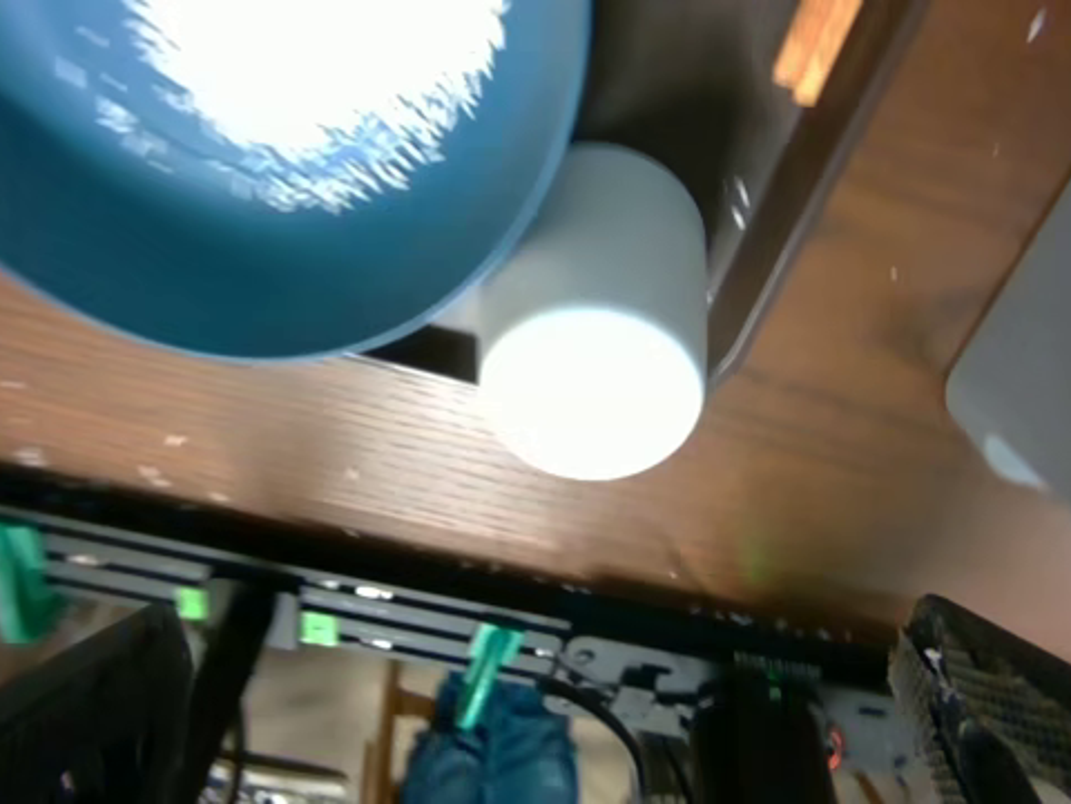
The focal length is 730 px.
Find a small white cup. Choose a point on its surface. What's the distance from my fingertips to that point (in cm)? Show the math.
Where the fingertips would meet: at (529, 665), depth ≈ 9.5 cm
Small white cup: at (594, 300), depth ≈ 16.8 cm
Forward = object depth - fingertip depth = 16.8 - 9.5 = 7.3 cm
Right of the fingertips ≈ 1.5 cm
Down from the fingertips ≈ -5.8 cm
Total distance = √(forward² + right² + down²) = √(7.3² + 1.5² + (-5.8)²) = 9.4 cm
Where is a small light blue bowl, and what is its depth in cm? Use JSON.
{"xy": [237, 280], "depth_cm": 23.3}
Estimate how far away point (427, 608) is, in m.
0.34
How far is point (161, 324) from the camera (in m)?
0.22
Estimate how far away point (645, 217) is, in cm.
19.5
